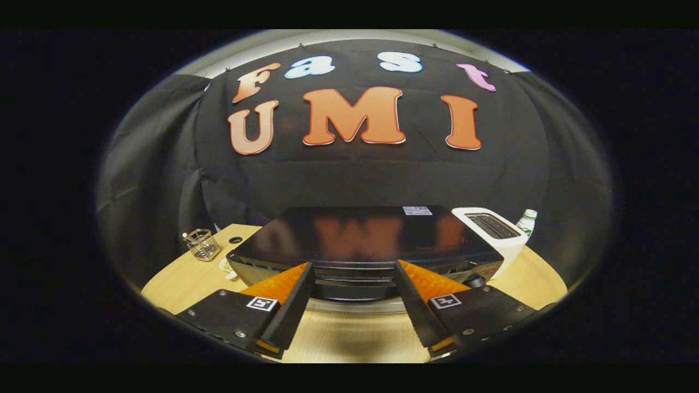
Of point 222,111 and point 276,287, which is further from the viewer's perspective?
point 222,111

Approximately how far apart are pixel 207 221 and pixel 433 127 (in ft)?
4.012

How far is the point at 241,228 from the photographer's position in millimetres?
648

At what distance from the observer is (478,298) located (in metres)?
0.064

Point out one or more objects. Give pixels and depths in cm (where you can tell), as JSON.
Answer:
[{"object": "wooden table", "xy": [350, 338]}, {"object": "curved silver strip", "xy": [355, 307]}, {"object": "wire basket", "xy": [202, 244]}, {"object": "small bottle", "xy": [528, 221]}, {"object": "white slot toaster", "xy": [493, 232]}, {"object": "black toaster oven", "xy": [361, 235], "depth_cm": 25.0}]

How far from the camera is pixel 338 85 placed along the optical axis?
454 mm

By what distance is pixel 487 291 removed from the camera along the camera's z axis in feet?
0.222

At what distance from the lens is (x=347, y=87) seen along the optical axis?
453 mm

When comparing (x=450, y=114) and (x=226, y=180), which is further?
(x=226, y=180)

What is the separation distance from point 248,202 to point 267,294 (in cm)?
77.5

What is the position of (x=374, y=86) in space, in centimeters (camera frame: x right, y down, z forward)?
(6.4, -42.3, 44.5)

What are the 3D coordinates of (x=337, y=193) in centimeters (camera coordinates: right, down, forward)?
(-5.6, -4.1, 61.6)

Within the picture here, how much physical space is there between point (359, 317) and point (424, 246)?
19.9 centimetres

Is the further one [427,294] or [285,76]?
[285,76]

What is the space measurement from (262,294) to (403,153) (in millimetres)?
546

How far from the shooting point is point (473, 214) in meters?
0.384

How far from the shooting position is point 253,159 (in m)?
0.616

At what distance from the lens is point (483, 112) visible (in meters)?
0.429
